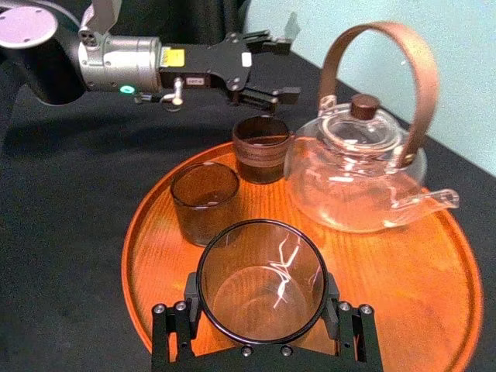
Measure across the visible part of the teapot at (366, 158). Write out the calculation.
Real size: about 18.7 cm
Edge pixels: (345, 32), (378, 229)
Size in pixels = sqrt((378 - 345)^2 + (229 - 32)^2) = 200 px
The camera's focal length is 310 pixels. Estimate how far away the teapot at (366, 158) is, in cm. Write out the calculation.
Distance = focal length * real size / size in pixels = 310 * 18.7 / 200 = 29.0 cm
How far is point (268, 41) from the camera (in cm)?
36.0
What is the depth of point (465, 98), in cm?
40.7
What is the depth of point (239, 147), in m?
0.357
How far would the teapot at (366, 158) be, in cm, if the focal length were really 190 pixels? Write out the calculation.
Distance = focal length * real size / size in pixels = 190 * 18.7 / 200 = 17.8 cm
